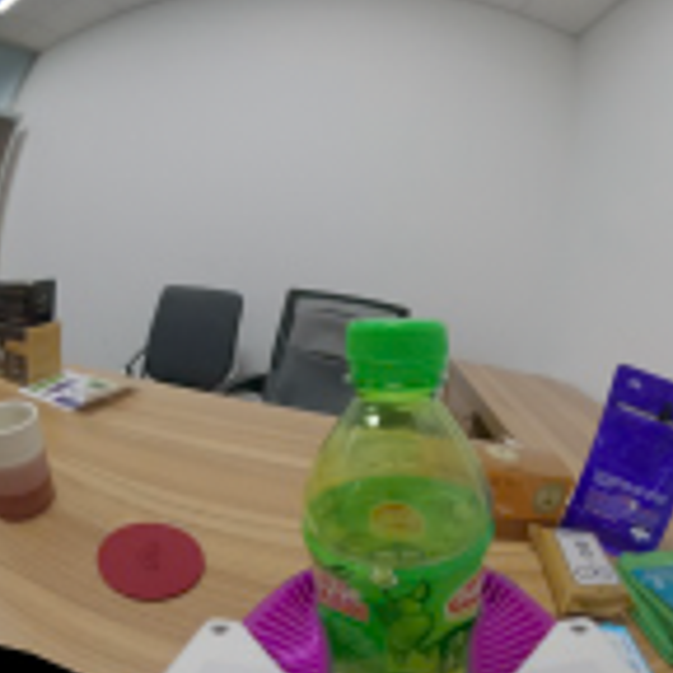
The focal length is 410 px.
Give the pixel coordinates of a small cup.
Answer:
(11, 451)

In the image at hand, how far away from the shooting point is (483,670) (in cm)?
6.5

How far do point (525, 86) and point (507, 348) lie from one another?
1.277m

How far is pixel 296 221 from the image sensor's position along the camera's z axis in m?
1.653

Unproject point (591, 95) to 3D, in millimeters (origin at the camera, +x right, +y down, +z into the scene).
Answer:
(1083, -1185, 1345)

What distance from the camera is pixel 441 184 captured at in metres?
1.587

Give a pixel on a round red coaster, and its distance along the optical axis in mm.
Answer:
[151,563], 244 mm

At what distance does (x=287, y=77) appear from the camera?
5.208 ft

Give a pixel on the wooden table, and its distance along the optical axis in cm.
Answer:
[198, 465], 41.1 cm

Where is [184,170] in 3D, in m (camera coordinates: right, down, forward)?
(-0.709, -0.774, 1.664)

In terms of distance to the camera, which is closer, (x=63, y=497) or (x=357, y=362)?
(x=357, y=362)

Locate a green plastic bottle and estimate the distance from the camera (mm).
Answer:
[394, 535], 80 mm

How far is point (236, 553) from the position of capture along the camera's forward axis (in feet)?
0.919

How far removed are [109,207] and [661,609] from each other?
2233 mm

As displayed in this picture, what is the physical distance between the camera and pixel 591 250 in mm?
1281

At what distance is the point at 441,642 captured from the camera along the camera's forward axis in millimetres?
81

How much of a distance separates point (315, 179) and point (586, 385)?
4.288 ft

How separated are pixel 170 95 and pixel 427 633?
221.0 cm

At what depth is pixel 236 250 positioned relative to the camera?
1684mm

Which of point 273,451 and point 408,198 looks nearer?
point 273,451

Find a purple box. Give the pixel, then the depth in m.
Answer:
(647, 460), 0.307 m

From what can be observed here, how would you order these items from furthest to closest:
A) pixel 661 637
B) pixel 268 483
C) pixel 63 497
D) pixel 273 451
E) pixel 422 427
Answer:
pixel 273 451 > pixel 268 483 > pixel 63 497 > pixel 661 637 > pixel 422 427
